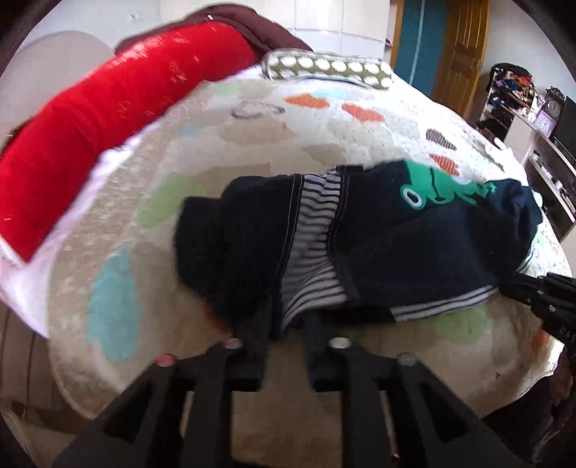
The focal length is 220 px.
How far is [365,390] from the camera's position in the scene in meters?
0.054

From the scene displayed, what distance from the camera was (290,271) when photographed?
132mm

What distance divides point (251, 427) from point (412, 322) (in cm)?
13.9

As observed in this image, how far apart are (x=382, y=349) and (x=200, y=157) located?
0.954 ft

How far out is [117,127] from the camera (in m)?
0.279

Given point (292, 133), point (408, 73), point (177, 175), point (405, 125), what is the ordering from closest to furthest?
point (177, 175) < point (292, 133) < point (405, 125) < point (408, 73)

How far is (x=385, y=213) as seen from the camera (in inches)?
6.59

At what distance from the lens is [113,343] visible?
0.119 m

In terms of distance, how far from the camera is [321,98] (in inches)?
16.09

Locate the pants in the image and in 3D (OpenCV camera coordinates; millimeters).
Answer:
(403, 245), at (86, 2, 147)

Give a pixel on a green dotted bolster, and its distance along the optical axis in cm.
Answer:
(327, 68), 50.4 cm

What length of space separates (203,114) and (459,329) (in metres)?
0.511

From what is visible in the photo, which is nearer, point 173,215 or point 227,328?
point 227,328

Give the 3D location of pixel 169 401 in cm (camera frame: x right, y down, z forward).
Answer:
(-3.7, 5.1, 5.0)

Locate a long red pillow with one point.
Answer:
[107, 108]

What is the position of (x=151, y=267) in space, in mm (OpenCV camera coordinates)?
(-114, 22, 163)

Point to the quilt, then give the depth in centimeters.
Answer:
(288, 133), 30.4 centimeters

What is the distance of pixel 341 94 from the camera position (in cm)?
42.9

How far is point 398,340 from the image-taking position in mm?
137

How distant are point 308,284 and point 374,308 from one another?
0.147 ft

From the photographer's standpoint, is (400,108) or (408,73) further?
(408,73)

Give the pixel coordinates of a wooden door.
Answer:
[458, 53]
